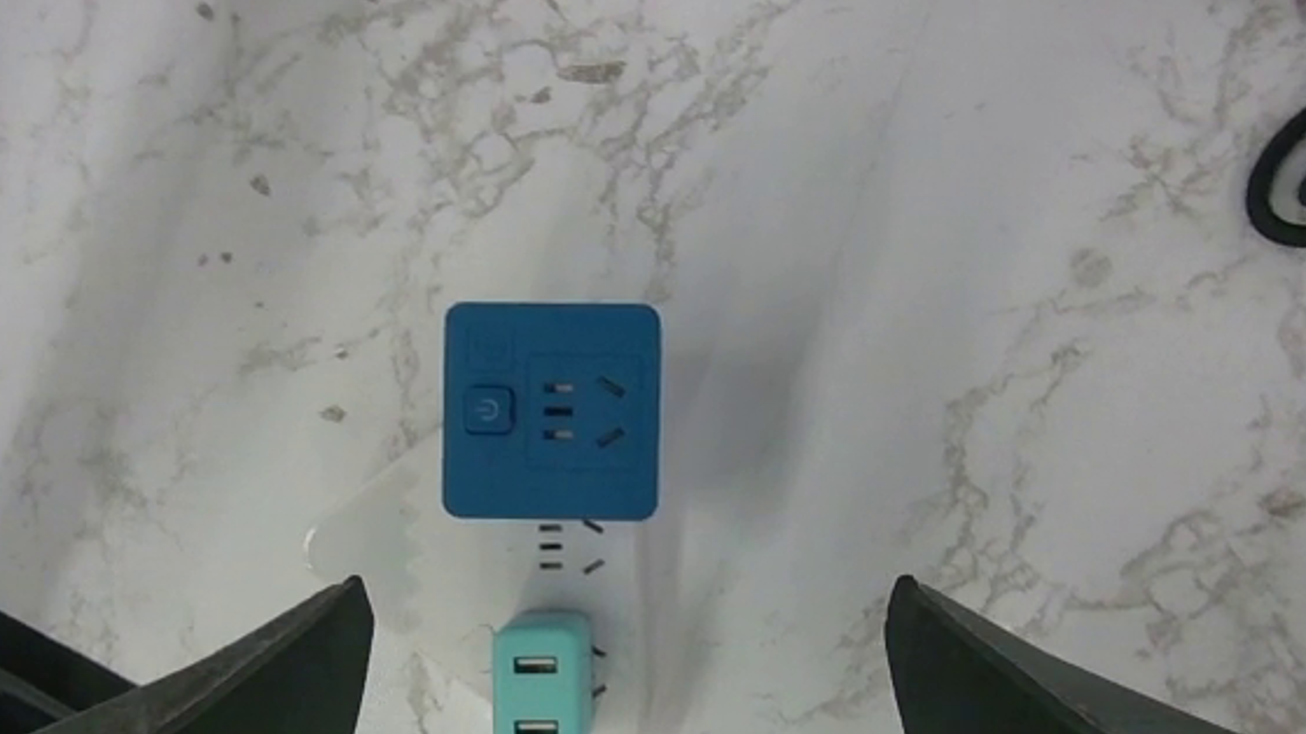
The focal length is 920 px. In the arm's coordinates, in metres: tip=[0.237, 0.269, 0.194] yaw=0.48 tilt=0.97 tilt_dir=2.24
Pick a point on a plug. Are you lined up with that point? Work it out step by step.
Plug: at (540, 653)
Going straight down, the gripper lands at: (764, 578)
Gap right in the image ≈ -0.055 m
Gap up in the image ≈ -0.020 m
Image right, in the arm's axes = (cos(yaw), sin(yaw)) = (cos(0.48), sin(0.48)) = (0.887, 0.462)
Image up, in the arm's axes = (-sin(yaw), cos(yaw)) = (-0.462, 0.887)
Move = gap right × image right + gap up × image up = -0.055 × (0.887, 0.462) + (-0.020) × (-0.462, 0.887) = (-0.040, -0.043) m
Goal = tip + move = (0.237, 0.269) + (-0.040, -0.043) = (0.197, 0.226) m
Distance to move = √((-0.040)² + (-0.043)²) = 0.059 m
Lined up (within 0.02 m)? 0.059 ≥ 0.02, so no
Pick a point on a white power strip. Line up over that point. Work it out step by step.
White power strip: at (447, 580)
Going straight down, the gripper lands at: (764, 578)
Gap right in the image ≈ -0.102 m
Gap up in the image ≈ 0.000 m
Image right, in the arm's axes = (cos(yaw), sin(yaw)) = (cos(0.48), sin(0.48)) = (0.887, 0.462)
Image up, in the arm's axes = (-sin(yaw), cos(yaw)) = (-0.462, 0.887)
Move = gap right × image right + gap up × image up = -0.102 × (0.887, 0.462) + 0.000 × (-0.462, 0.887) = (-0.090, -0.047) m
Goal = tip + move = (0.237, 0.269) + (-0.090, -0.047) = (0.147, 0.222) m
Distance to move = √((-0.090)² + (-0.047)²) = 0.102 m
Lined up before moving (within 0.02 m)? 0.102 ≥ 0.02, so no
